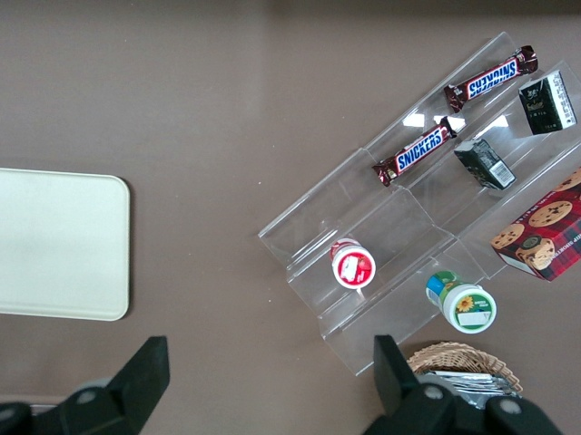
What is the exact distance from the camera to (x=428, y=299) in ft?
1.64

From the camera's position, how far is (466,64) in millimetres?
562

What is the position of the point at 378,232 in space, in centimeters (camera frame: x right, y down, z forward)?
(13.7, 2.9, 60.0)

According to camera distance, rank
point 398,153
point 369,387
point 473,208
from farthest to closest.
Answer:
point 369,387 → point 473,208 → point 398,153

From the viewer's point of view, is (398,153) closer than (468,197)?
Yes

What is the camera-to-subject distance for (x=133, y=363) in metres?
0.12

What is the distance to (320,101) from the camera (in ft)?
1.90

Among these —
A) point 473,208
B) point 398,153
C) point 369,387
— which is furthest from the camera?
point 369,387

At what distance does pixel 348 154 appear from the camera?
58.9cm

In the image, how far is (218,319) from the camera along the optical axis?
62.6 cm

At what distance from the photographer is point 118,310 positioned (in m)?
0.63

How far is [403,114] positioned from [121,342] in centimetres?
62.0

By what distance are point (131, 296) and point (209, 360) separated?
0.576ft

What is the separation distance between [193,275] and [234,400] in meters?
0.24

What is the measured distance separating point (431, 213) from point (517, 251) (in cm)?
17.7

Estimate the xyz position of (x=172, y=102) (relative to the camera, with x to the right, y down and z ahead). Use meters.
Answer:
(-0.201, -0.182, 0.586)

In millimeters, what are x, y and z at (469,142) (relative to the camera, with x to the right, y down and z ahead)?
(241, -100, 502)

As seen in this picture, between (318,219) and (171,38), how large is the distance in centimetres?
37.3

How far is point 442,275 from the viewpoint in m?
0.44

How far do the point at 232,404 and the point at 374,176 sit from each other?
18.68 inches

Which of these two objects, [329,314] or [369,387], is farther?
[369,387]

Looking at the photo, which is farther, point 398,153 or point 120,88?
point 120,88

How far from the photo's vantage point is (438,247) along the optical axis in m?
0.48
